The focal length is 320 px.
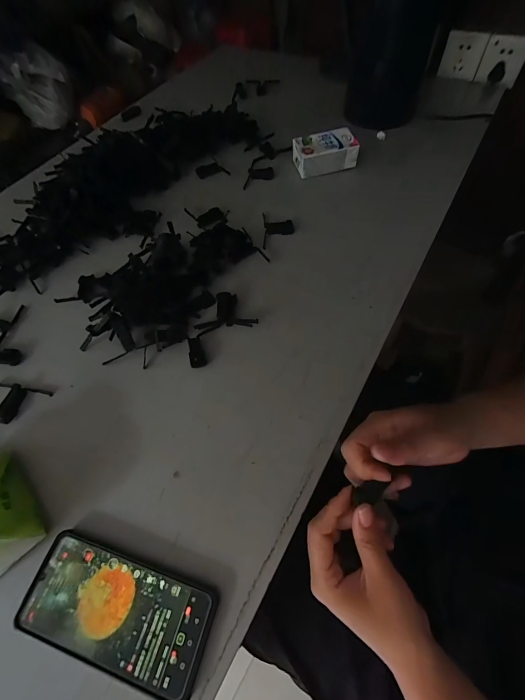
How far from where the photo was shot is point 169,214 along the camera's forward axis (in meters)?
0.566

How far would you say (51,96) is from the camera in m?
1.487

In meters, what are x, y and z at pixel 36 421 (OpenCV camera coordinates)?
(-0.278, 0.088, 0.388)

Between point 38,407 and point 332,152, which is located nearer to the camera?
point 38,407

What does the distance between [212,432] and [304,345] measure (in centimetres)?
15.8

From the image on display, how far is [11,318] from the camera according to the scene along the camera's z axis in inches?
18.55

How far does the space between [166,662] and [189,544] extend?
8.4cm

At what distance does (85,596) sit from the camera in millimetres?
287

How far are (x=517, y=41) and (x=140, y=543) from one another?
1.143m

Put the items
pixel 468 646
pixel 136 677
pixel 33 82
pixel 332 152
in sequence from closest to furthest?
pixel 136 677 → pixel 468 646 → pixel 332 152 → pixel 33 82

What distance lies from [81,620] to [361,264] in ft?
1.723

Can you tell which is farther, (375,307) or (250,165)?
(250,165)

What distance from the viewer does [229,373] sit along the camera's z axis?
406mm

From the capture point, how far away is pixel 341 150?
1.921 ft

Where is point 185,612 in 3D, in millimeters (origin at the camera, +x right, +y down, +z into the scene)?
(-67, 231, 280)

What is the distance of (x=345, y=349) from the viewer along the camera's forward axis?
41.5 centimetres

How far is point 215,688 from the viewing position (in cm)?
26.5

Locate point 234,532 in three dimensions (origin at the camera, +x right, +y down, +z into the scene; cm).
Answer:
(-2.8, 18.3, 31.9)

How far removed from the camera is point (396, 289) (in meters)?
0.452

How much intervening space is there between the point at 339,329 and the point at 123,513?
1.095 feet

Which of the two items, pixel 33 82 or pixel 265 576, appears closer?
pixel 265 576

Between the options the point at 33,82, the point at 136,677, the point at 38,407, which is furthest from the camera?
the point at 33,82

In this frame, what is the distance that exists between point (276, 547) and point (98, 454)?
0.224m
